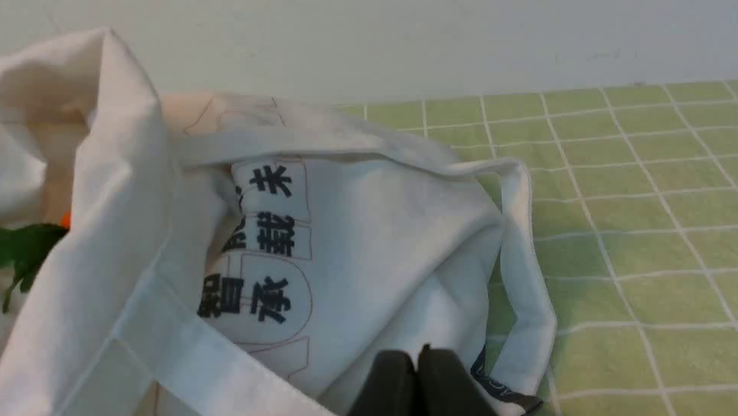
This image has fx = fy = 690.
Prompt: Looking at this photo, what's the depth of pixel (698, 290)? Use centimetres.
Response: 38.9 cm from the camera.

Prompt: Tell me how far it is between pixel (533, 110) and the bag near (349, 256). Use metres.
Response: Just about 0.291 m.

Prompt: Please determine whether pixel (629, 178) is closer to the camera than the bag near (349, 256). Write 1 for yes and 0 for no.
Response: 0

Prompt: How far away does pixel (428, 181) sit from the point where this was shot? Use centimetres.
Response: Around 37.7 cm.

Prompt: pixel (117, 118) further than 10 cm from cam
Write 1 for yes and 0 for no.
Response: 1

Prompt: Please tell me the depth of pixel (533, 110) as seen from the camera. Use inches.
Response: The depth is 22.2 in.

